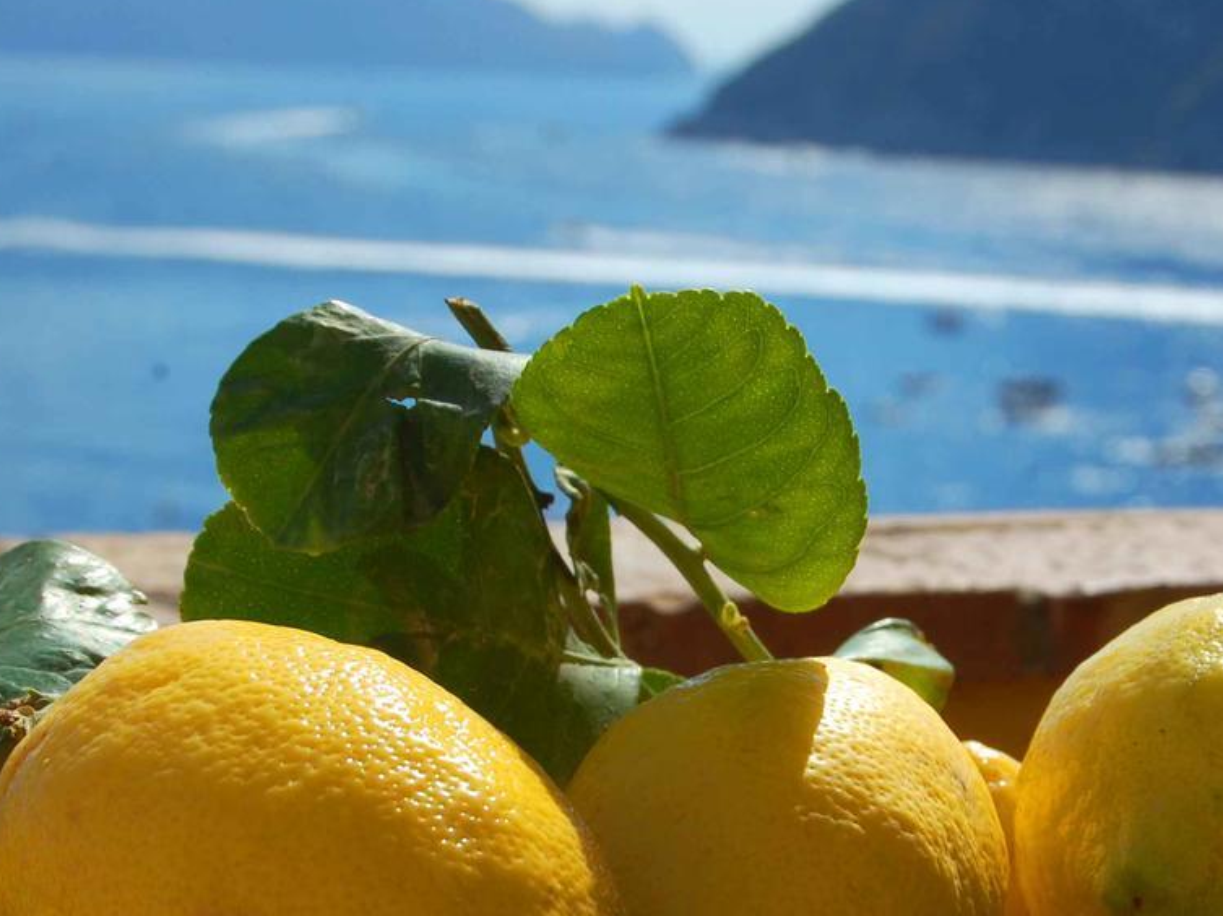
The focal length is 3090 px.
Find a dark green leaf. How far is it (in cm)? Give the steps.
Pixel: (440, 609)
Edges: (203, 535), (639, 671)
Span in pixels = sqrt((639 - 203)^2 + (671 - 535)^2) = 457 px
Actual span ≈ 7.6 cm
Distance = focal length * actual span / span in pixels = 3090 * 7.6 / 457 = 51.4 cm
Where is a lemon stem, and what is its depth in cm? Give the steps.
Pixel: (626, 509)
Edges: (445, 301), (767, 658)
Span in pixels = sqrt((767 - 445)^2 + (658 - 301)^2) = 481 px
Actual span ≈ 8.1 cm
Distance = focal length * actual span / span in pixels = 3090 * 8.1 / 481 = 52.0 cm
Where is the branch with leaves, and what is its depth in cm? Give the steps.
Pixel: (470, 514)
Edges: (200, 531), (861, 494)
Span in pixels = sqrt((861 - 200)^2 + (531 - 494)^2) = 662 px
Actual span ≈ 10.6 cm
Distance = focal length * actual span / span in pixels = 3090 * 10.6 / 662 = 49.5 cm
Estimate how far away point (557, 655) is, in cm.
52.7
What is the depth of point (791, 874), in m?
0.448
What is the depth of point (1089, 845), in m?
0.479
